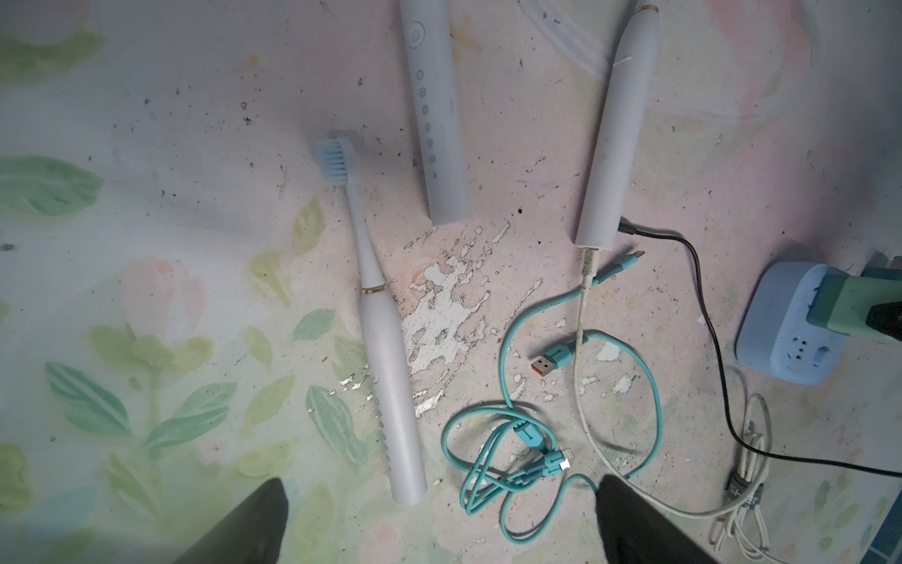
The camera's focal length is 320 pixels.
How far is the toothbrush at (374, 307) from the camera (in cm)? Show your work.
True size ≈ 21.0 cm
Edge pixels: (338, 138), (417, 502)
Size in the image = √((417 - 338)² + (502 - 138)²) = 372 px
Distance from the camera = focal length · true size / size in the image = 320 · 21.0 / 372 = 18.1 cm
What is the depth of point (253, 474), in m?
0.20
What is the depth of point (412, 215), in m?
0.19
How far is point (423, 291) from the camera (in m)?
0.20
